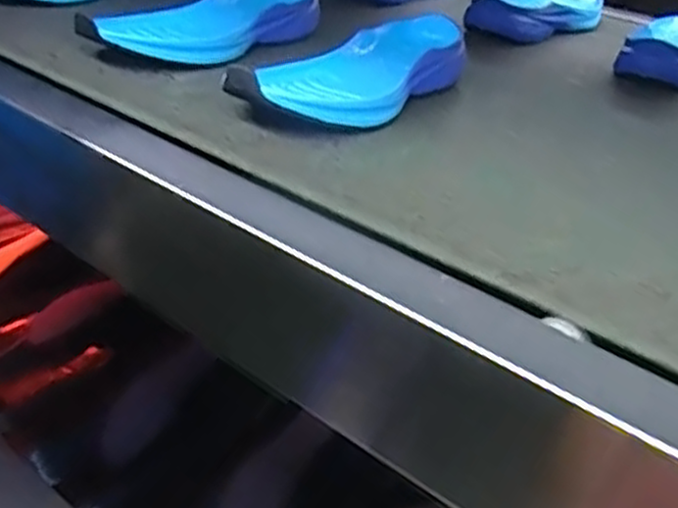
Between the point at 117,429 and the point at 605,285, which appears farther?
the point at 117,429

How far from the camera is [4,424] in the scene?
0.951 m

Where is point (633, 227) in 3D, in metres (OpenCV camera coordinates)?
(0.178, -0.016, 0.455)

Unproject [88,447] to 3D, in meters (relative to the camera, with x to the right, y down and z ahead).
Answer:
(-0.284, 0.220, 0.898)

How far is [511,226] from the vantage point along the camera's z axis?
0.450 meters

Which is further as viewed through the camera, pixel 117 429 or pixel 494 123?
pixel 117 429

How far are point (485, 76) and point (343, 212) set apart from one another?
0.333 metres

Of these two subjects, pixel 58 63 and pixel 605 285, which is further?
pixel 58 63

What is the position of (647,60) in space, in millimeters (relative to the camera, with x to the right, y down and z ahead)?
(294, -185, 715)

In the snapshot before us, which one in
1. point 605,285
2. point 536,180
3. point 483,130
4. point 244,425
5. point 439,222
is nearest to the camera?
point 605,285

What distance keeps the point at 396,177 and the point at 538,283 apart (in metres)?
0.135

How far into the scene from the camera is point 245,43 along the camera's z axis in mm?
701

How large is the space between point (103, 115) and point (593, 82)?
453 mm

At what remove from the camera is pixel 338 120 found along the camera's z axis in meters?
0.539

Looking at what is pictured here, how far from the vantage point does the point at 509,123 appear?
0.608 metres

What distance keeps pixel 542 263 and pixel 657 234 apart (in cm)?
8.8

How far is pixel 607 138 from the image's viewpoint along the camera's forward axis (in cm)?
58.5

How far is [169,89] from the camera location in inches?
23.80

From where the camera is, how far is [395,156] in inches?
20.65

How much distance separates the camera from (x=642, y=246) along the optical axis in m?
0.435

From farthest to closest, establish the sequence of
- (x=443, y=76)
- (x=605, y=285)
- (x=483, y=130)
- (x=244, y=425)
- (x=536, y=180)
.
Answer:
1. (x=244, y=425)
2. (x=443, y=76)
3. (x=483, y=130)
4. (x=536, y=180)
5. (x=605, y=285)

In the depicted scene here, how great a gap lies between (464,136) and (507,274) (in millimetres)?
197

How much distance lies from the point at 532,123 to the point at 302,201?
0.803 feet
